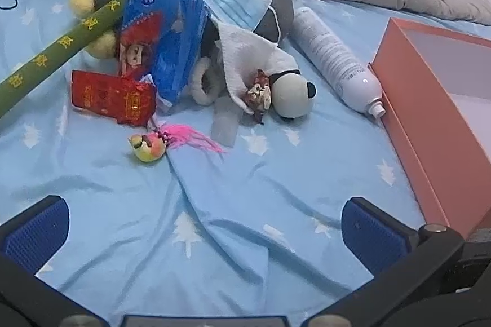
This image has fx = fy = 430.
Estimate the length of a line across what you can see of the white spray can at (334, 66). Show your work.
Actual span ~ 5.4 cm
Edge pixels: (323, 77), (351, 52)
Apparent span = sqrt((351 - 323)**2 + (77 - 52)**2) = 38 px
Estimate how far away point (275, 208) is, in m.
0.414
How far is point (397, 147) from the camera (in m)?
0.510
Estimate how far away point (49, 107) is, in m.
0.466
